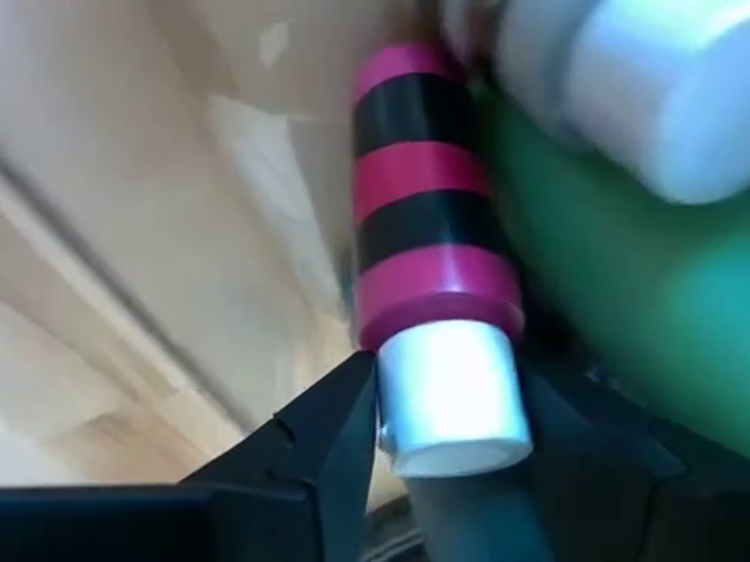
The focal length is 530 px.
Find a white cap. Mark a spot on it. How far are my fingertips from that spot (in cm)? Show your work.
Where the fingertips would meet: at (458, 375), depth ≈ 10.9 cm
White cap: at (455, 435), depth ≈ 8.5 cm
Forward = object depth − fingertip depth = 8.5 − 10.9 = -2.4 cm
Right of the fingertips ≈ -0.3 cm
Down from the fingertips ≈ 0.6 cm
Distance = √(forward² + right² + down²) = √((-2.4)² + (-0.3)² + 0.6²) = 2.5 cm
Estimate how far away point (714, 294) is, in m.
0.08
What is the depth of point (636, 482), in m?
0.07
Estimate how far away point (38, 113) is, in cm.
13.4
